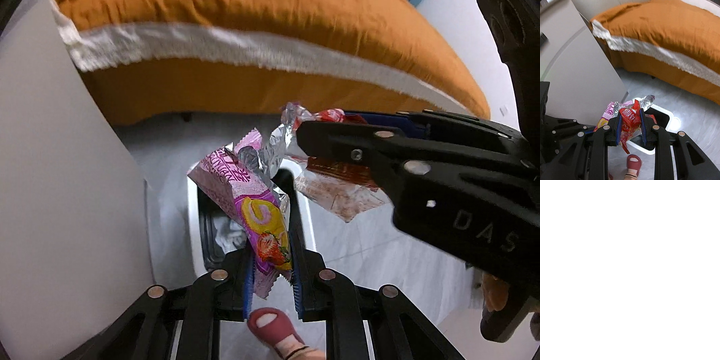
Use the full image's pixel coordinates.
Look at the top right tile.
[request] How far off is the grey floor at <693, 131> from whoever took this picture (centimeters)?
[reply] The distance from the camera to the grey floor at <693, 131> is 46.7 cm.
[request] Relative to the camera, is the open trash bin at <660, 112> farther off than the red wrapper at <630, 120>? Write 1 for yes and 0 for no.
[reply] 1
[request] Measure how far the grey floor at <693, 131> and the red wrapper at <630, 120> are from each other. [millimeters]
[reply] The straight-line distance between the grey floor at <693, 131> and the red wrapper at <630, 120> is 686 mm.
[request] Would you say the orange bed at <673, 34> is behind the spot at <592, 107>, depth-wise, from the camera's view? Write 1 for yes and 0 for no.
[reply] 0
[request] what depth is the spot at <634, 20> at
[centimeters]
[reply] In this image, the depth of the spot at <634, 20> is roughly 33.3 cm.
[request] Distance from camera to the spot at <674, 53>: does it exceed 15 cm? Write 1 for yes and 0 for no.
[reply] 1
